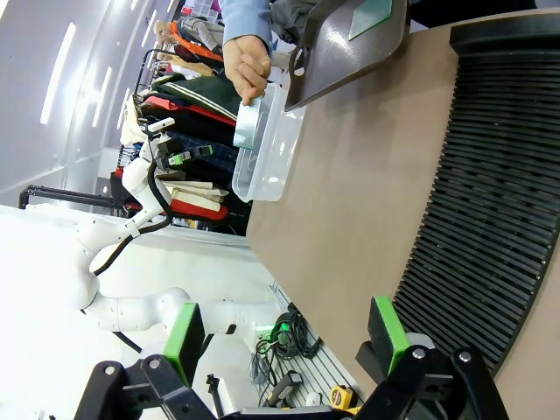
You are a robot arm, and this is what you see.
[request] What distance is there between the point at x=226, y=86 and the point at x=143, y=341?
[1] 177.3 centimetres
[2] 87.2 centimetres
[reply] [1]
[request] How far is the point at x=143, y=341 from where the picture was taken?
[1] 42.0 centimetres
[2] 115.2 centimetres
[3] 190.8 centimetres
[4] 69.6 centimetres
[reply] [3]
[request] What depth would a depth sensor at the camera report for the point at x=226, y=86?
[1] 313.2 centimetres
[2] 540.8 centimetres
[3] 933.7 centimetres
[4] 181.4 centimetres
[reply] [4]
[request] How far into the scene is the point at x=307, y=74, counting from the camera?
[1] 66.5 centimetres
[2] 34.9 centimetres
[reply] [1]
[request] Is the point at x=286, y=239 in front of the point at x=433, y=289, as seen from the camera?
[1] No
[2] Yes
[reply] [1]
